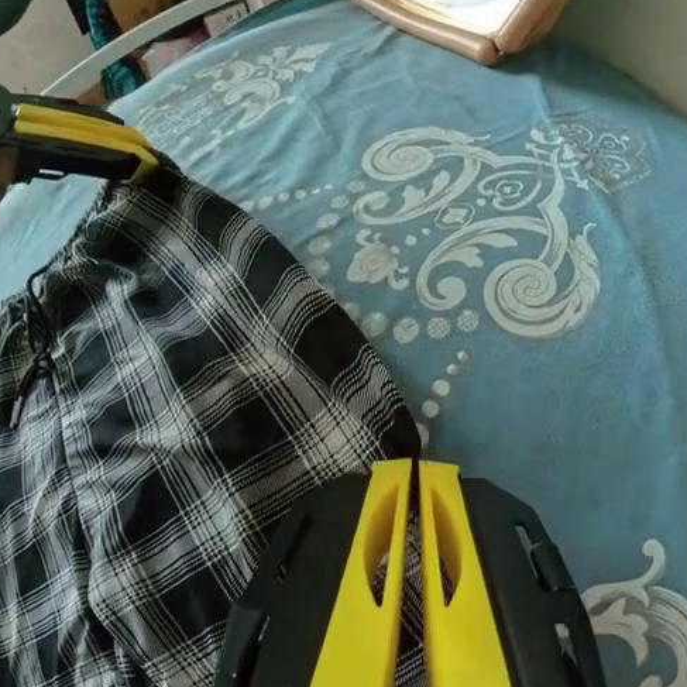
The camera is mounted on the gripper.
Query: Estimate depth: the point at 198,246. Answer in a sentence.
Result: The point at 198,246 lies at roughly 12 inches from the camera.
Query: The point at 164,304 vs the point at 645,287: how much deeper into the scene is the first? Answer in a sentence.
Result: From the camera, the point at 164,304 is more distant than the point at 645,287 by 3 inches.
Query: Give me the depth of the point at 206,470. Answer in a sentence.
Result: The estimated depth of the point at 206,470 from the camera is 9 inches.
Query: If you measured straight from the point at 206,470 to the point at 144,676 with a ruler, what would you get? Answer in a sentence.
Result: The vector from the point at 206,470 to the point at 144,676 has a length of 6 inches.
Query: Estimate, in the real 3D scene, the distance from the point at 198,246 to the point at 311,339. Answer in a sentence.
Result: Measured in 3D, the distance from the point at 198,246 to the point at 311,339 is 5 inches.
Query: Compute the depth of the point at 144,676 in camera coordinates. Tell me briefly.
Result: The point at 144,676 sits 7 inches from the camera.
